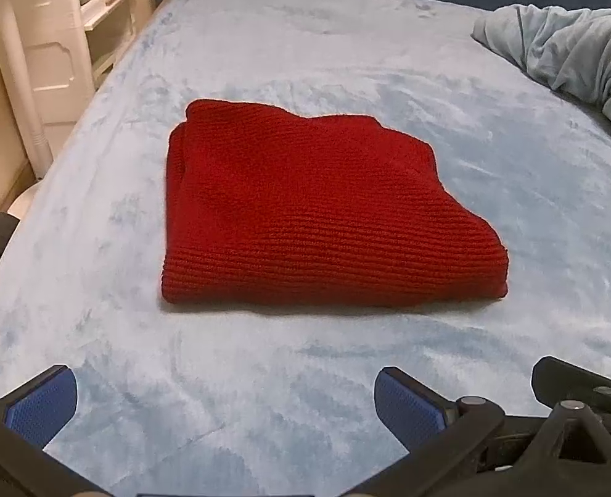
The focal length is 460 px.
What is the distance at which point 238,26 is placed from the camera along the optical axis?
94.2cm

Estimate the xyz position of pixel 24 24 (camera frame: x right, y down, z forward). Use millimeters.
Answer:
(-643, -548, 845)

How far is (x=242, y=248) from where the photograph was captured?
0.365 m

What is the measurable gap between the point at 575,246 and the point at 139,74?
721mm

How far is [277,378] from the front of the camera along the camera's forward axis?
0.347 m

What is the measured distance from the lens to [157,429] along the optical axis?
0.984 feet

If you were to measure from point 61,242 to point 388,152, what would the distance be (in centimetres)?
35.3

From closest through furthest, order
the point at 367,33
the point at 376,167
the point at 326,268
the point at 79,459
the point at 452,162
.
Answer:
the point at 79,459 < the point at 326,268 < the point at 376,167 < the point at 452,162 < the point at 367,33

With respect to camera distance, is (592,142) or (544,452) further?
(592,142)

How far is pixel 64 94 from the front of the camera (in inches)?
39.48

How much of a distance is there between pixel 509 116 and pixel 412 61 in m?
0.245

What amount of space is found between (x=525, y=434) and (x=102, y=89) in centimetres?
76.4

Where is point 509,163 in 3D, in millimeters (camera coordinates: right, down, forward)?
(310, -125, 634)

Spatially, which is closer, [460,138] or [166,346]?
[166,346]

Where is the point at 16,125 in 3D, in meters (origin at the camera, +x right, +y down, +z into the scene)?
(-0.773, -0.349, 1.040)

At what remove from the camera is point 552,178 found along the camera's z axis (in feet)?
2.053

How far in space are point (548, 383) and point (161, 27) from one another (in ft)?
3.337

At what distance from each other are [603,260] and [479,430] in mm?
552

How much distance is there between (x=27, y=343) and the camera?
13.18 inches

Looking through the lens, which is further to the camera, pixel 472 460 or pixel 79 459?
pixel 79 459

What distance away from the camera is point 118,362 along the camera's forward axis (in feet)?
1.100

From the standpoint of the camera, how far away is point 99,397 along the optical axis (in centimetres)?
31.1

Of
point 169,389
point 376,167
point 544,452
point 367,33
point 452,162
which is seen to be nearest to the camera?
point 544,452
